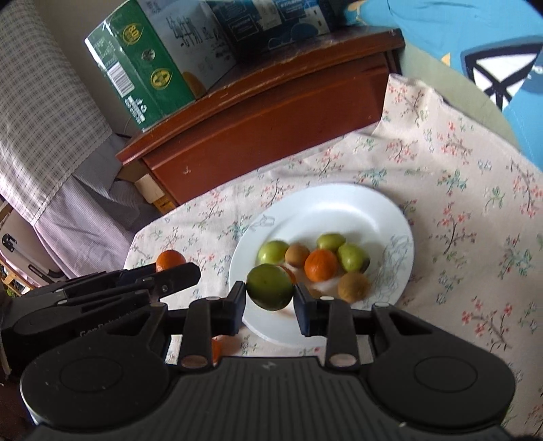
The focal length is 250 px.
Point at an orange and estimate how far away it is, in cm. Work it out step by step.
Pixel: (321, 264)
Edge pixels: (304, 269), (337, 261)
Span in the image = √((337 - 304)² + (269 - 261)²) = 34 px
True span ≈ 3.2 cm
Depth = focal length · true span / span in the image = 250 · 3.2 / 34 = 23.5 cm
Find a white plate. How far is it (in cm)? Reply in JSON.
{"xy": [357, 212], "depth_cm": 28.2}
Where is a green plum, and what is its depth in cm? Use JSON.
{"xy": [353, 257], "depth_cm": 22.2}
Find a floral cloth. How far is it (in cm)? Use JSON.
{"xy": [470, 198], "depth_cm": 22.0}
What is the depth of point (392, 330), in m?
0.066
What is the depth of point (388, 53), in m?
0.279
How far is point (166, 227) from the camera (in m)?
0.460
